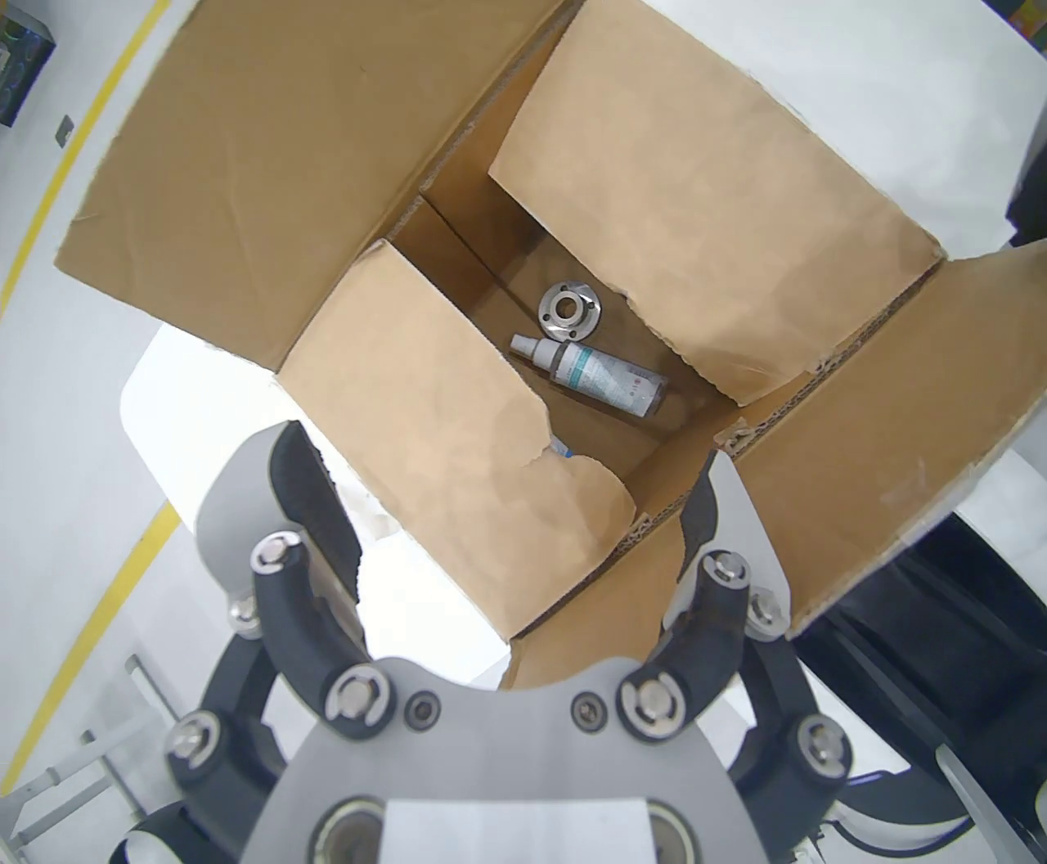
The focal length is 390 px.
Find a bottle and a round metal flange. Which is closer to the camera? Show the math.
Bottle: pixel (594, 373), depth ≈ 33.0 cm
Round metal flange: pixel (568, 310), depth ≈ 36.6 cm
Depths: 33.0 < 36.6
Answer: bottle
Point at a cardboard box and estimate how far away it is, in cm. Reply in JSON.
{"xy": [241, 199], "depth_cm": 19.9}
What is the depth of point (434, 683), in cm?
6.2
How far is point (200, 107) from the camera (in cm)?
16.9
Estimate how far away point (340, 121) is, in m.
0.20
